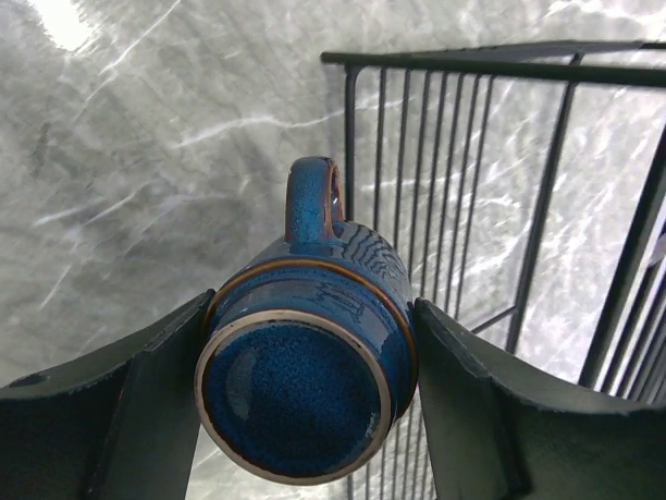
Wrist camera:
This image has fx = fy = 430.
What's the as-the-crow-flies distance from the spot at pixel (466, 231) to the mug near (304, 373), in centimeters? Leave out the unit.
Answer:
23
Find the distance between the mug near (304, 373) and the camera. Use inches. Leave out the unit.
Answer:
4
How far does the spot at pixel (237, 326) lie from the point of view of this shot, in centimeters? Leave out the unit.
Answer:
10
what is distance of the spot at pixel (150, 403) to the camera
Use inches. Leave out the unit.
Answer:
4
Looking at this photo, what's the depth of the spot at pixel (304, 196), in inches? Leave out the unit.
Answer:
5
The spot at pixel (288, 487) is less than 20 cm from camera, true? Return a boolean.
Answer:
false
